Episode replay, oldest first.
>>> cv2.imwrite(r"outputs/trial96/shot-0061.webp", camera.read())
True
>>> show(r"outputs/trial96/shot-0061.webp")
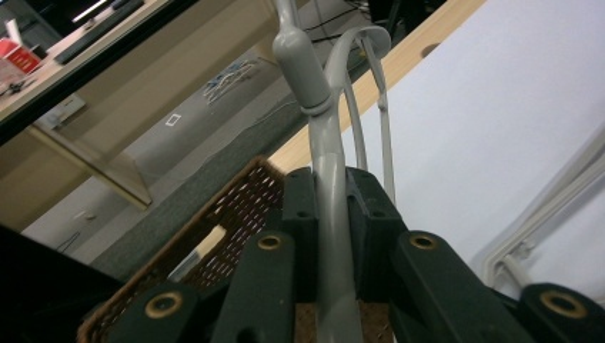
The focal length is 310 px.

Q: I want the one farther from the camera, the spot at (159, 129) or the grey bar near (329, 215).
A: spot at (159, 129)
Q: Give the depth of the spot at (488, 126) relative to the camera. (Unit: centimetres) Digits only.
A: 40.7
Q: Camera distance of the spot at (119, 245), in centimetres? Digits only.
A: 158.8
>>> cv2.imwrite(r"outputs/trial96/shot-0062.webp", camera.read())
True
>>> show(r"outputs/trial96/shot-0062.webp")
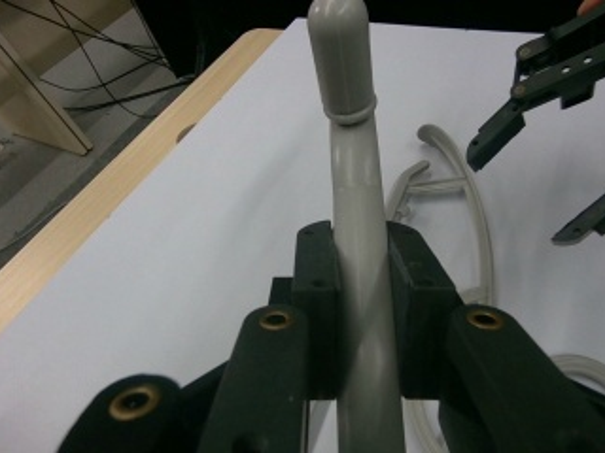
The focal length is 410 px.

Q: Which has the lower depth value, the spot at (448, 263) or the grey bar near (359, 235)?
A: grey bar near (359, 235)
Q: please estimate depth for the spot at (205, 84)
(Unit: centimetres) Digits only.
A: 58.3
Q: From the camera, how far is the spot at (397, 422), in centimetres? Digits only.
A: 8.0
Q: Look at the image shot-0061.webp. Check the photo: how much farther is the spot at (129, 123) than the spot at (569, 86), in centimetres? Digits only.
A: 108.1
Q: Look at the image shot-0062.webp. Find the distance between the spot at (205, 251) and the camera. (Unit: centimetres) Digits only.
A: 37.9
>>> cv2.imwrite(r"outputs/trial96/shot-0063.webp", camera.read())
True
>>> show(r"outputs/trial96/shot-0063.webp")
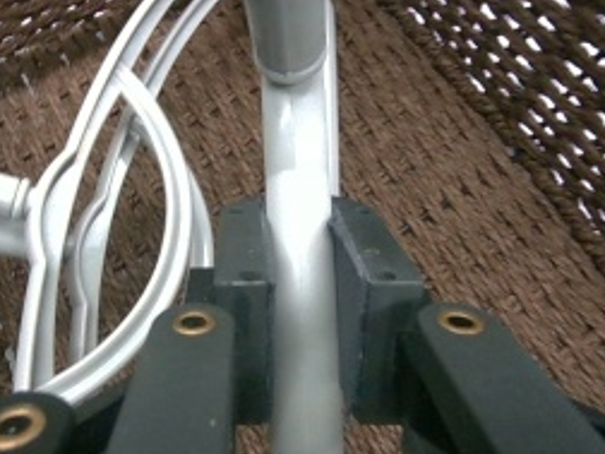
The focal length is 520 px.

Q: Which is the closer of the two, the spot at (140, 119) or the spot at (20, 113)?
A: spot at (140, 119)
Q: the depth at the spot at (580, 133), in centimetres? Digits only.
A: 21.3
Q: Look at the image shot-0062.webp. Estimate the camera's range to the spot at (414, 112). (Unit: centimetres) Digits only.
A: 42.3
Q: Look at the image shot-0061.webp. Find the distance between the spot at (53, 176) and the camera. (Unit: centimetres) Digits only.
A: 137.1
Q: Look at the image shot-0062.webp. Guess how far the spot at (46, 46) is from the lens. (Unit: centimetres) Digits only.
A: 142.9
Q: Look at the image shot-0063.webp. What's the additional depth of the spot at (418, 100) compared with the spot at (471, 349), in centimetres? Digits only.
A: 18.9
